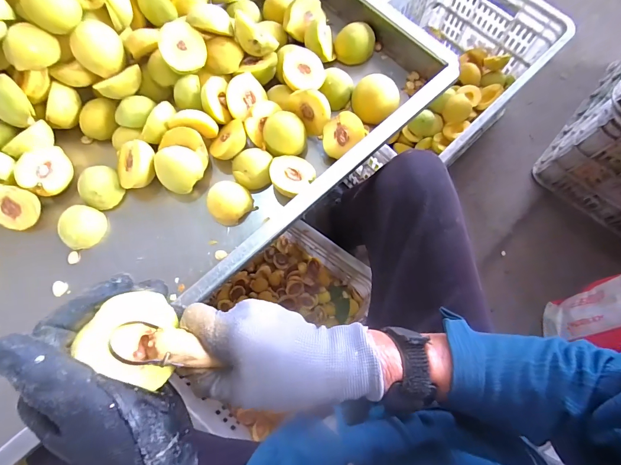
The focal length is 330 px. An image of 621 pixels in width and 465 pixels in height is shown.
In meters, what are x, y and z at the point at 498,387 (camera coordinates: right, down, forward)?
(0.132, 0.109, 0.231)

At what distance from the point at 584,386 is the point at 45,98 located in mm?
673

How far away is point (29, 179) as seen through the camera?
449 millimetres

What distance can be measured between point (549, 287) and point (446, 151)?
48.5 cm

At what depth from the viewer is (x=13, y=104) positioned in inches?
16.95

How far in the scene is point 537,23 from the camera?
2.477 ft

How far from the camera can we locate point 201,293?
0.381 meters

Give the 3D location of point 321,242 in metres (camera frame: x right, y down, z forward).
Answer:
(0.018, 0.018, 0.576)

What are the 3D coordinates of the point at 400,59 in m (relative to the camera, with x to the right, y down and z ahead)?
(0.144, -0.277, 0.527)

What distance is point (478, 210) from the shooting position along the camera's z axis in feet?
2.919

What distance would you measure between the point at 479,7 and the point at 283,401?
101.3cm

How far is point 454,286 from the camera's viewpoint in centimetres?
37.6

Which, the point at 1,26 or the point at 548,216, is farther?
the point at 548,216

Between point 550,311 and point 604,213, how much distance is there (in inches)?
12.02

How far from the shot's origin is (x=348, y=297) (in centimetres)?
65.9

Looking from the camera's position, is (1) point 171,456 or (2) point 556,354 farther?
(2) point 556,354

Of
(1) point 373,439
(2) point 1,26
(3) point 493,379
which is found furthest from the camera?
(2) point 1,26

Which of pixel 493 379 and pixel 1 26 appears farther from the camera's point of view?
pixel 1 26

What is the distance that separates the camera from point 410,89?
506mm

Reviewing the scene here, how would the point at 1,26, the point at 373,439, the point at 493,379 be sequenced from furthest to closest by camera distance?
the point at 1,26, the point at 373,439, the point at 493,379

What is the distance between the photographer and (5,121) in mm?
446

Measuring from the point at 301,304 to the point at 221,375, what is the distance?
1.336ft

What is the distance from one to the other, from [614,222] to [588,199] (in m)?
0.081
